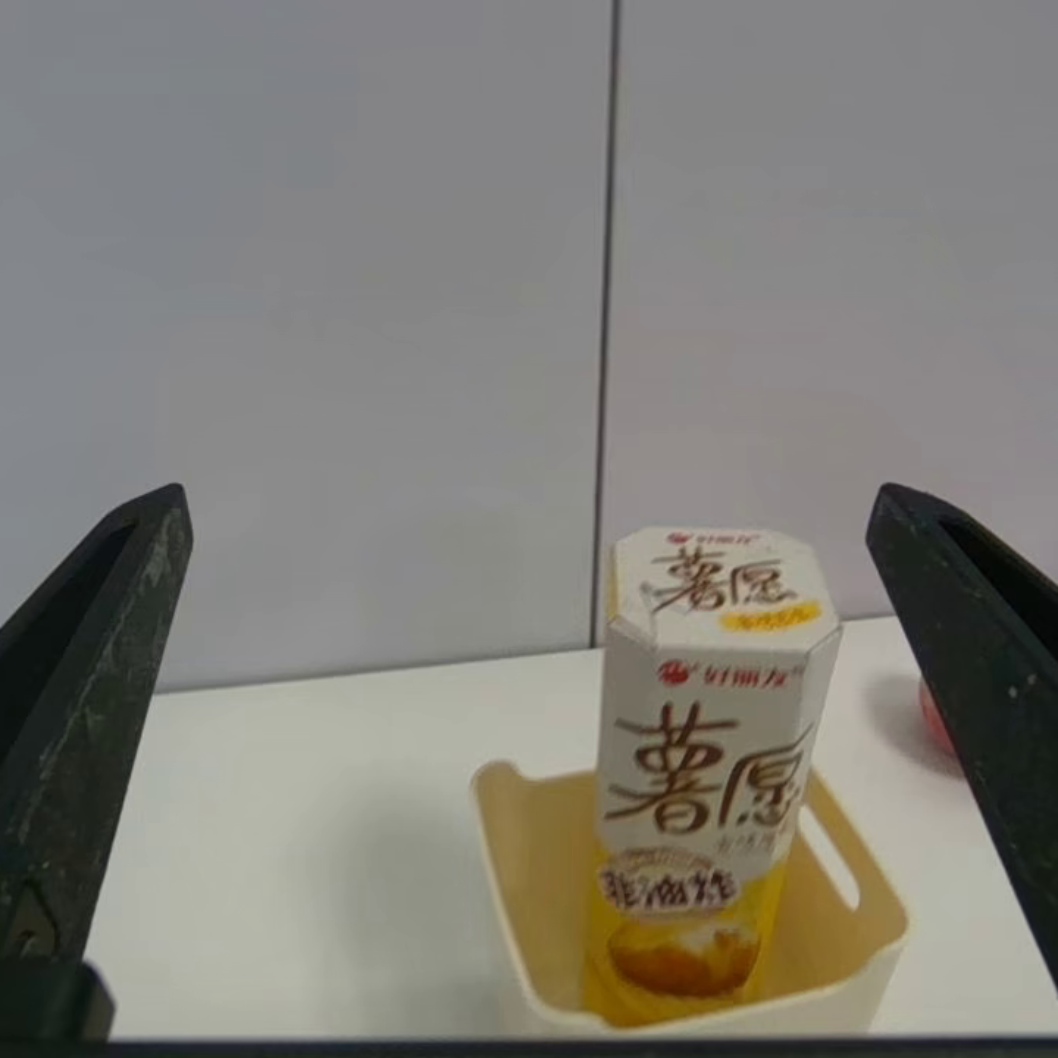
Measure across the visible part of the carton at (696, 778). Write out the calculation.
Real size ≈ 5.8 cm
Endpoints: (597, 772), (803, 786)
Size in the image = sqrt((803 - 597)^2 + (786 - 772)^2) = 206 px
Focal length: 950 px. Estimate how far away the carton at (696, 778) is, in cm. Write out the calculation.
Depth = focal length * real size / size in the image = 950 * 5.8 / 206 = 26.7 cm
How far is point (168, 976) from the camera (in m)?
0.414
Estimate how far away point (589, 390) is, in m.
0.475
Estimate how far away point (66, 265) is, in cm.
42.3
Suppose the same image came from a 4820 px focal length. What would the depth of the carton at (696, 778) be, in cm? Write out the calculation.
Depth = focal length * real size / size in the image = 4820 * 5.8 / 206 = 135.7 cm
